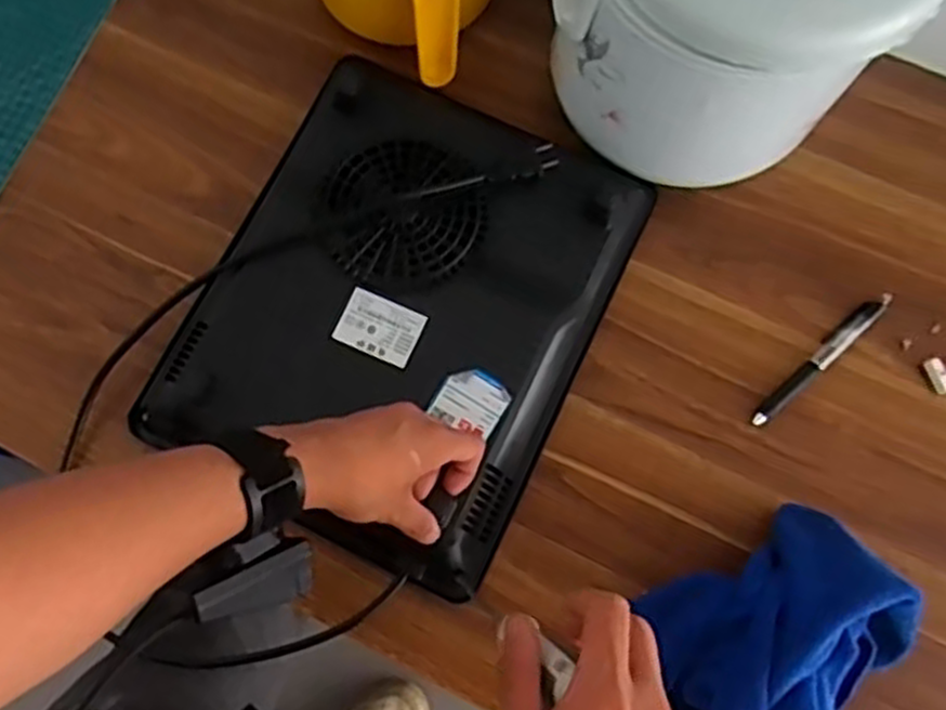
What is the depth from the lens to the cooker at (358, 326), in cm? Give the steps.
Edges: (632, 178), (418, 585)
True size parallel to the image plane ≈ 33.2 cm
Apparent size = √((632 - 418)² + (585 - 178)²) = 460 px
Focal length ≈ 830 px
Depth = focal length · true size / apparent size = 830 · 33.2 / 460 = 59.9 cm
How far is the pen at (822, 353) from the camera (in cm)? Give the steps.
Edges: (751, 425), (888, 294)
True size parallel to the image plane ≈ 14.0 cm
Apparent size = √((888 - 751)² + (425 - 294)²) = 190 px
Depth = focal length · true size / apparent size = 830 · 14.0 / 190 = 61.2 cm
